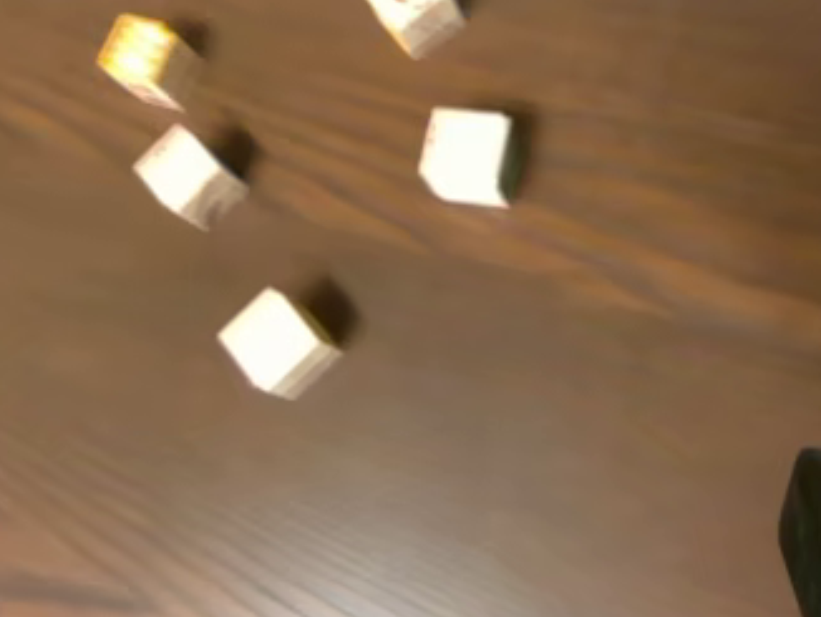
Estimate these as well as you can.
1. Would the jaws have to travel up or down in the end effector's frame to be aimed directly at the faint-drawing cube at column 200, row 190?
Down.
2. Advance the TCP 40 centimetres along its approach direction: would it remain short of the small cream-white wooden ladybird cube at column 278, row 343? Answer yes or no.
No.
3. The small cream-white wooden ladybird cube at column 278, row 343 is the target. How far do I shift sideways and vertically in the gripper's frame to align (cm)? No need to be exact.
4 centimetres left, then 11 centimetres down.
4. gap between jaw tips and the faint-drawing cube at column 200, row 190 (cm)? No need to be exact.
29 centimetres.
